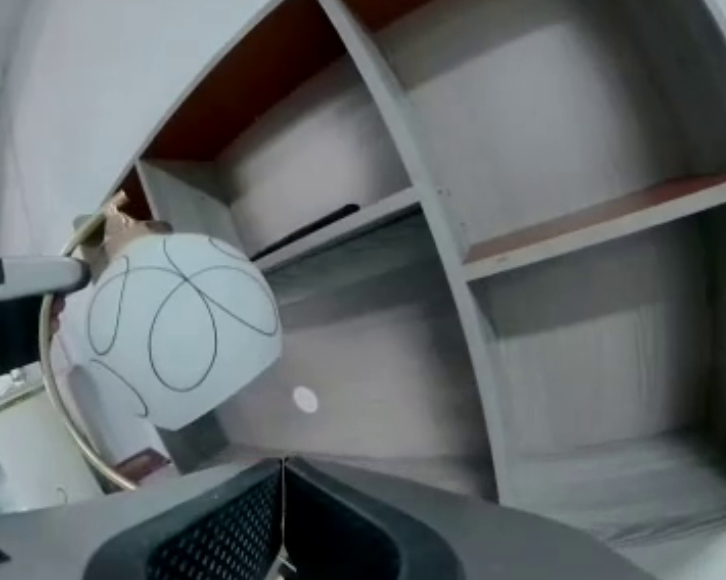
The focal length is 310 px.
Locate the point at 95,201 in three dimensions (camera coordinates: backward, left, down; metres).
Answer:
(-0.639, 0.726, -0.261)

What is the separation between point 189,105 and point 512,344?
1.522 ft

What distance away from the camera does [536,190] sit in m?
0.30

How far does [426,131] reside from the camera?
327 mm

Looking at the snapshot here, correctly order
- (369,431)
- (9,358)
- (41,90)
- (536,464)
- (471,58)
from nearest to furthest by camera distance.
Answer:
(9,358)
(471,58)
(536,464)
(369,431)
(41,90)

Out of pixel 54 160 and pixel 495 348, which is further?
pixel 54 160

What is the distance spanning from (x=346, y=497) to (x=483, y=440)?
38.0 cm

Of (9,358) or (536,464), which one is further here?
(536,464)

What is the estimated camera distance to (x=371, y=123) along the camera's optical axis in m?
0.35

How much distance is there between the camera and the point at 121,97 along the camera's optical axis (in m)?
0.50

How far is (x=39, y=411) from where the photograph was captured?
0.64 m

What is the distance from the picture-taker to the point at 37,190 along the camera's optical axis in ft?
2.74

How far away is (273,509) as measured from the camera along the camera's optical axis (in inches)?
3.50

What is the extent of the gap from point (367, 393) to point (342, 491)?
1.219 feet

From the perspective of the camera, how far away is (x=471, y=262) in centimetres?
22.6

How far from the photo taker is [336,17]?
0.20m

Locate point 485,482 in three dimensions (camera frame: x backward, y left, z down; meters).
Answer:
(-0.348, -0.162, 0.236)

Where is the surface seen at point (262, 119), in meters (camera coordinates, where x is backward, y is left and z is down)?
(-0.396, 0.134, -0.248)

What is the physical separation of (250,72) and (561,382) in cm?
49.8

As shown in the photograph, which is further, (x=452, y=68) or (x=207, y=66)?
(x=452, y=68)

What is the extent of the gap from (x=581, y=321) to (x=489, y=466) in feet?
0.70

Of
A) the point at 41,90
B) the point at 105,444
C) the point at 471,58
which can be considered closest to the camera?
the point at 471,58

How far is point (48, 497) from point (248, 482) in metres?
1.30
